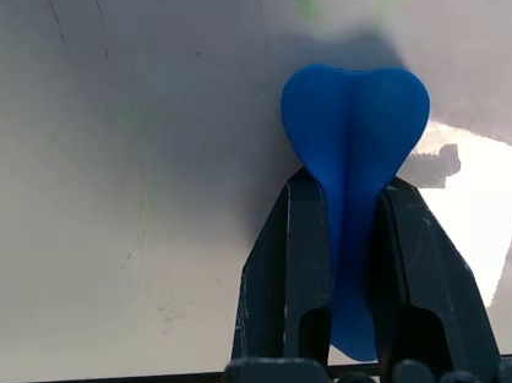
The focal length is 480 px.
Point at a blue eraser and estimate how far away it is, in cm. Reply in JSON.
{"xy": [353, 124], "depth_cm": 10.7}
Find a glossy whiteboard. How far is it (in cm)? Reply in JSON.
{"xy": [124, 10], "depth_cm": 11.3}
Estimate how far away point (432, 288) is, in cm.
8.1
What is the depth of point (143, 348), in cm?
15.0
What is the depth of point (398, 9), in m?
0.115
